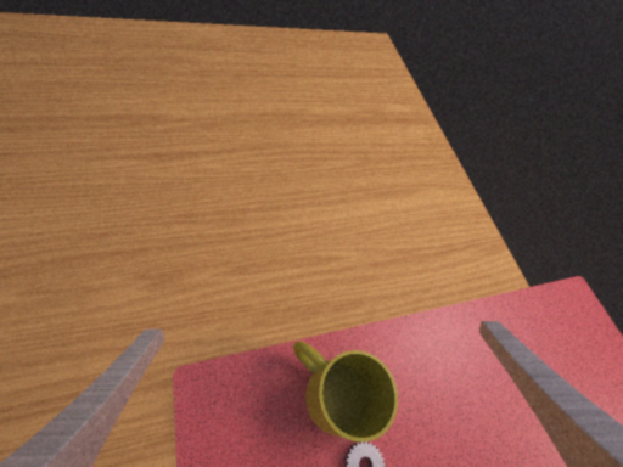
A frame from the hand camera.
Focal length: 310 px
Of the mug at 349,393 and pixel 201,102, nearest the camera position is the mug at 349,393.
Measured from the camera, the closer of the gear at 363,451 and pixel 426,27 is the gear at 363,451.
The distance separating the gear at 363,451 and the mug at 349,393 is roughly 0.054 m.
